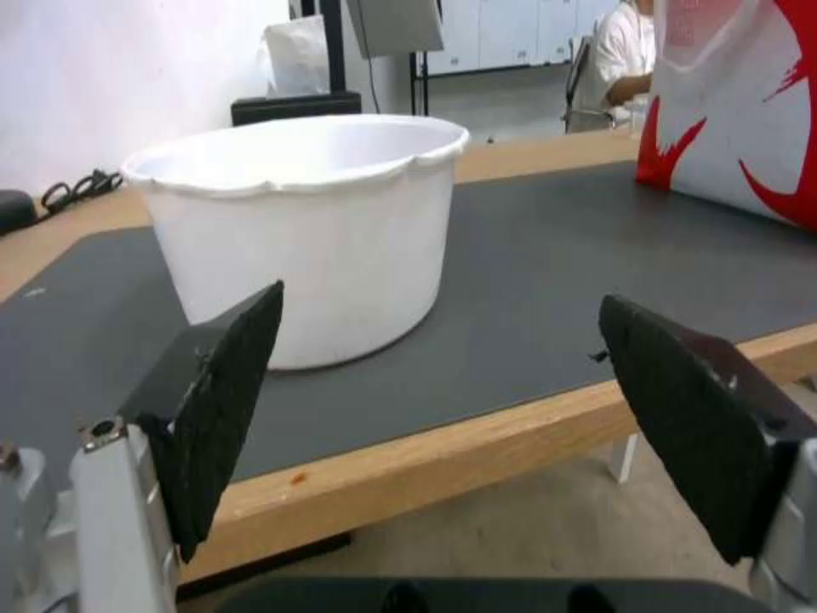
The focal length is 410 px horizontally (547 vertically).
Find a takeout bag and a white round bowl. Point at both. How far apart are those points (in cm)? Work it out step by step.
Takeout bag: at (740, 102), depth: about 39.7 cm
White round bowl: at (311, 230), depth: about 21.9 cm
Offset in the image plane: about 39.4 cm
Depth offset = 39.7 - 21.9 = 17.8 cm
Straight-line distance = sqrt(offset in the image plane^2 + depth offset^2) = sqrt(39.4^2 + 17.8^2) = 43.2 cm
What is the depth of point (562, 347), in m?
0.265
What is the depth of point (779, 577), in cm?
7.0
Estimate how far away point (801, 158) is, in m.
0.364
